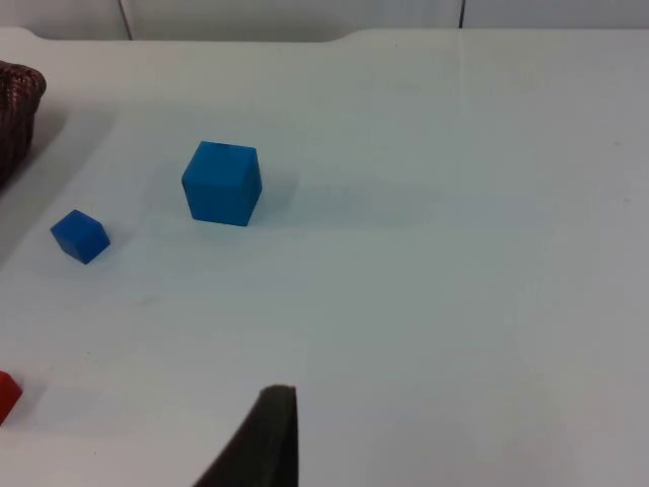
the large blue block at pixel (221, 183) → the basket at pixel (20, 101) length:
0.197 m.
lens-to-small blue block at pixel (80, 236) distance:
0.497 m.
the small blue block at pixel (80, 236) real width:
0.039 m.
